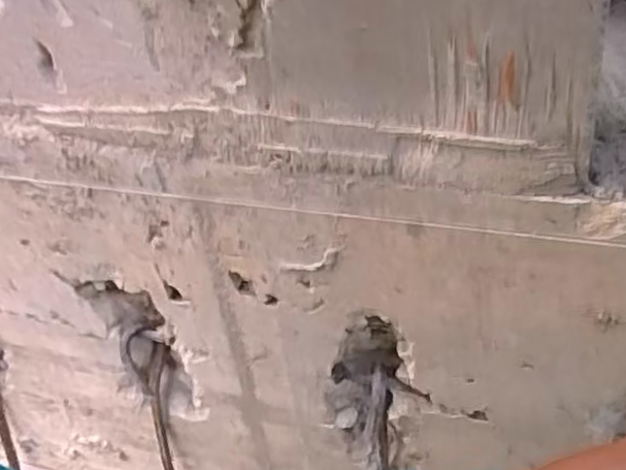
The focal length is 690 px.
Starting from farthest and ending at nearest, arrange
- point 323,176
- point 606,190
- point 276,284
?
1. point 276,284
2. point 323,176
3. point 606,190

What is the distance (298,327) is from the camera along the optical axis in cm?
47.4

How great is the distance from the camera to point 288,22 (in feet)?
1.158

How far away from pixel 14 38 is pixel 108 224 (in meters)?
0.125

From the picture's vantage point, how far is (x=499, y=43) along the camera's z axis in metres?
0.314

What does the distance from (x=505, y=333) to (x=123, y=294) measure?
0.303 metres

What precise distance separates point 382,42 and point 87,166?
226 mm

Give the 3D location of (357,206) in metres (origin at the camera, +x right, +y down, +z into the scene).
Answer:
(0.026, -0.016, 0.393)

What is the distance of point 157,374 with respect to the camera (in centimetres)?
58.8

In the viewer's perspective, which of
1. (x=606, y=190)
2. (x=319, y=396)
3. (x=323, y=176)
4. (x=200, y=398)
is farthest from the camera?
(x=200, y=398)

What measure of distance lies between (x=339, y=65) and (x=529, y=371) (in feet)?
0.704

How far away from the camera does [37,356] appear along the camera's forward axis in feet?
2.043

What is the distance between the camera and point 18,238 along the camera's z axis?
1.763 feet

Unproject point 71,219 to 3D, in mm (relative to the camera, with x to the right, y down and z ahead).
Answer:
(-165, -10, 501)

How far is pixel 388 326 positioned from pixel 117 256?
198 mm

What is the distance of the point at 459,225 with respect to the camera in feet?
1.220

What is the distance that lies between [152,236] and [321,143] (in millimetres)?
158

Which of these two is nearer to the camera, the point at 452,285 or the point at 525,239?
the point at 525,239

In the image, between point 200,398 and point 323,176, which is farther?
point 200,398

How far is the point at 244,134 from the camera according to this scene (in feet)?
1.311

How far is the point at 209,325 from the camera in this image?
50.6 cm

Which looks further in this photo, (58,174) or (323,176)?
(58,174)

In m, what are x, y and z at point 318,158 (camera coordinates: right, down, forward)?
(0.004, -0.041, 0.386)
